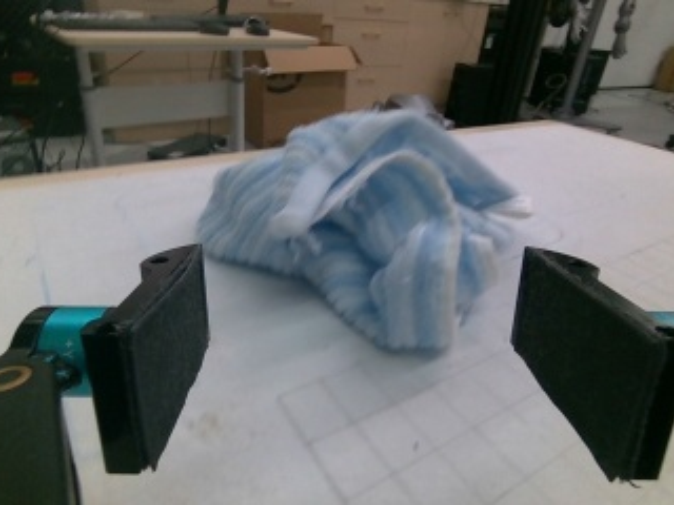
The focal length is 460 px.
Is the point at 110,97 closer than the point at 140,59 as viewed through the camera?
Yes

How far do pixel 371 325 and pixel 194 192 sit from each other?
7.69 inches

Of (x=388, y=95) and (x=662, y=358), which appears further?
(x=388, y=95)

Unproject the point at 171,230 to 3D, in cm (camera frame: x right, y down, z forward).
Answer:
(-10.5, -1.4, 28.4)

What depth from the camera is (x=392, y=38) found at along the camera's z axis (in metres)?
2.602

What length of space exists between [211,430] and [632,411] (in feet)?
0.430

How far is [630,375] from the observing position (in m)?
0.070

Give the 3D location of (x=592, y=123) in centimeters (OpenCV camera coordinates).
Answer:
(176.3, -89.6, 322.4)

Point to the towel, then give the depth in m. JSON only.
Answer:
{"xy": [375, 238], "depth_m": 0.213}

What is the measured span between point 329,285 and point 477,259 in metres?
0.070

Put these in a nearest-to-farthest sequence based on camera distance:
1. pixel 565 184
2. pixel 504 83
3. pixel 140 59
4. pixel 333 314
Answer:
1. pixel 333 314
2. pixel 565 184
3. pixel 504 83
4. pixel 140 59

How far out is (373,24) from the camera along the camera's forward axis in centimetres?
249.5

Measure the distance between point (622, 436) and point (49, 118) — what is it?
2.575 metres

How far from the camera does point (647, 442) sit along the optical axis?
0.223 ft

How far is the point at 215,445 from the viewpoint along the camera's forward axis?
0.502 feet

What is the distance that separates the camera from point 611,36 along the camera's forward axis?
339.9cm

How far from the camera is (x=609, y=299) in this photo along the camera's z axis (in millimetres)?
77

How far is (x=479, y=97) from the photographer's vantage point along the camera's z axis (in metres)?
2.640
